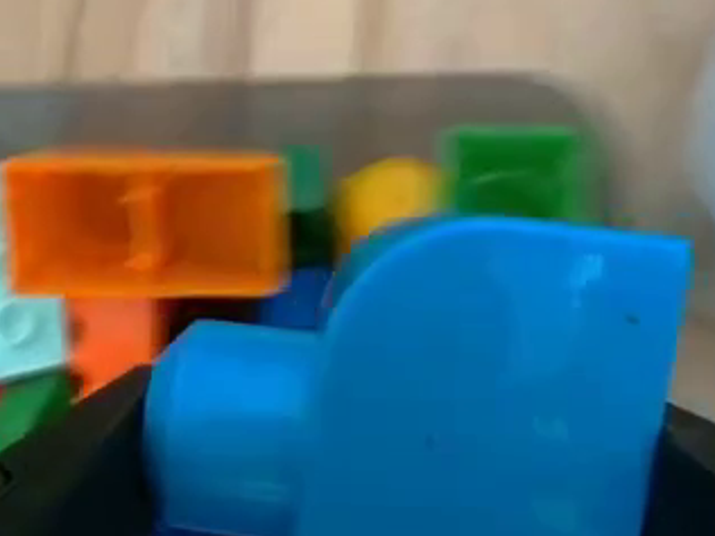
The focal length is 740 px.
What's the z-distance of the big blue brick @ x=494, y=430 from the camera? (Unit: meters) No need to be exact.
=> 0.08 meters
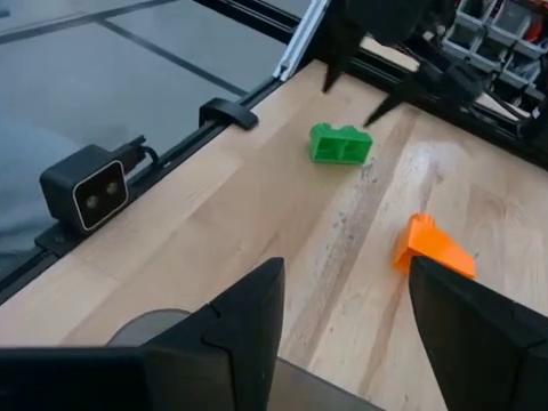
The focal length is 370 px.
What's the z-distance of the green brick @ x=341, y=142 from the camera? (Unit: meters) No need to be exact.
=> 0.39 meters
